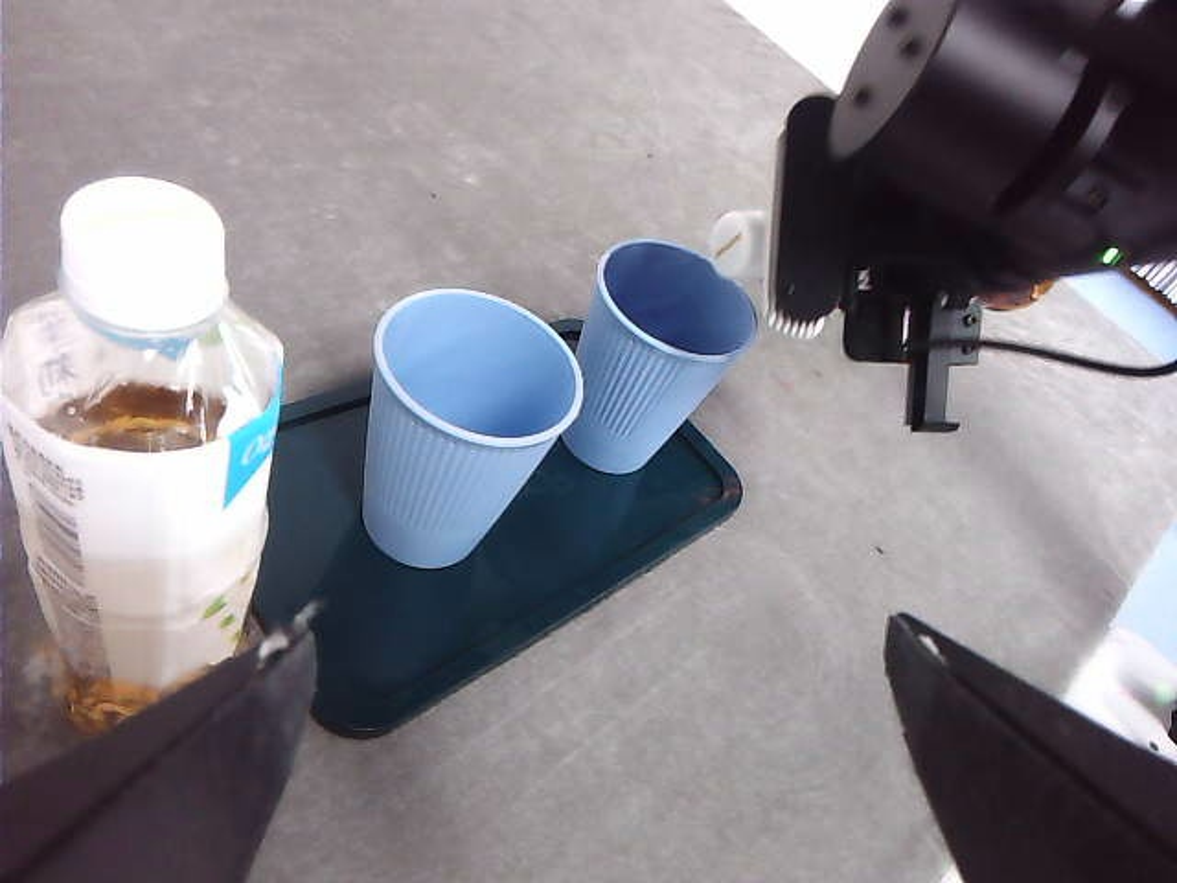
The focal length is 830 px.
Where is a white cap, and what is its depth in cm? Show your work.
Position in the image: (140, 238)
Edge pixels: (143, 179), (143, 332)
Size in the image = 332 - 179 = 153 px
True size ≈ 3.3 cm
Depth = focal length × true size / size in the image = 830 × 3.3 / 153 = 17.9 cm
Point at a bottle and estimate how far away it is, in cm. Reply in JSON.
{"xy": [140, 385], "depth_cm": 18.8}
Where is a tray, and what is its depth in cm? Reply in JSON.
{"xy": [407, 635], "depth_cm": 36.5}
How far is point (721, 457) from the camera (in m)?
0.509
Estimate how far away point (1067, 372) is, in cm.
75.4
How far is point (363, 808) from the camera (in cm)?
31.9
